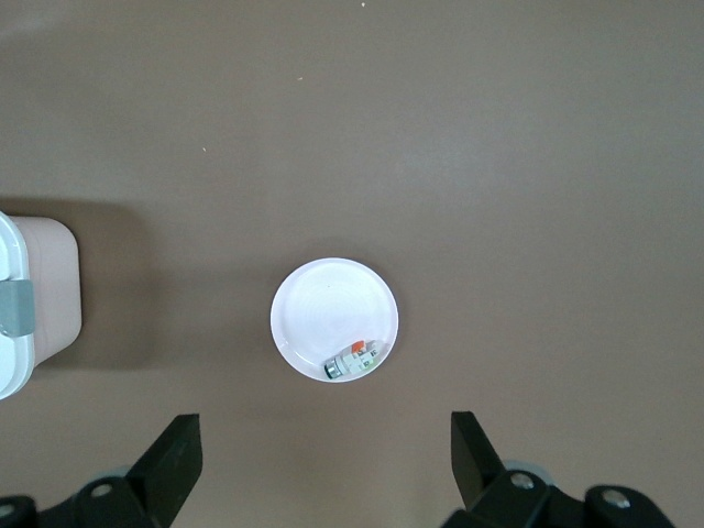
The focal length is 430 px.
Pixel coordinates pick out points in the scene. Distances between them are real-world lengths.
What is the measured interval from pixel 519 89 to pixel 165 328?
614 millimetres

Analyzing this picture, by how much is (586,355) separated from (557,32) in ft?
1.50

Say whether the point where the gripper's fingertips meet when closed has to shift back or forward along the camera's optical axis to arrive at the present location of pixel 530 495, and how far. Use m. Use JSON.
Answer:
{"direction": "back", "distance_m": 0.065}

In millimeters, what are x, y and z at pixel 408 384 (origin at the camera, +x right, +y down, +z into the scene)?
(82, 178, 640)

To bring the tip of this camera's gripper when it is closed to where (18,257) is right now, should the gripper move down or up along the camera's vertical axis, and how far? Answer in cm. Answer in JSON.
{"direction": "up", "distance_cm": 6.9}

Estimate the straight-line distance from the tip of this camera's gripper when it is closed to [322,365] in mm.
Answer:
477

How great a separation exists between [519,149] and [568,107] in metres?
0.09

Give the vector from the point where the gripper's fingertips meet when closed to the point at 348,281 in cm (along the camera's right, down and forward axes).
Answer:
(0.2, -3.8, 45.5)

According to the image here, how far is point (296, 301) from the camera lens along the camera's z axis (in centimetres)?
62.5

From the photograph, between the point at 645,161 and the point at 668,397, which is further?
the point at 668,397

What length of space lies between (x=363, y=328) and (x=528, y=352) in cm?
24.7

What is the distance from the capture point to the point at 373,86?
1.913 ft

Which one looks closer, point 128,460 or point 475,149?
point 475,149

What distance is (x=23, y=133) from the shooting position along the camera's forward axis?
1.988ft

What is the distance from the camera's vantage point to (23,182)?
2.018 ft

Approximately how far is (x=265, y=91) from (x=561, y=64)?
1.331 feet

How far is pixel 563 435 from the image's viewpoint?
644 millimetres

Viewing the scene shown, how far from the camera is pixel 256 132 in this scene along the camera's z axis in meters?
0.60

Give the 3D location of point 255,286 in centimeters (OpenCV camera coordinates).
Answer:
(-14.5, 3.1, 62.7)

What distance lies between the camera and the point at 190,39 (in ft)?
1.91

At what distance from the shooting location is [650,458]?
2.116 ft

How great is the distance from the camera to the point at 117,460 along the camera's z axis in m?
0.67

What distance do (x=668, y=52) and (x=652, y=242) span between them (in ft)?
0.84

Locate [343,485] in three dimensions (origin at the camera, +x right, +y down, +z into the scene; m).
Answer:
(-0.017, 0.346, 0.665)

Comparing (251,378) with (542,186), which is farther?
(251,378)
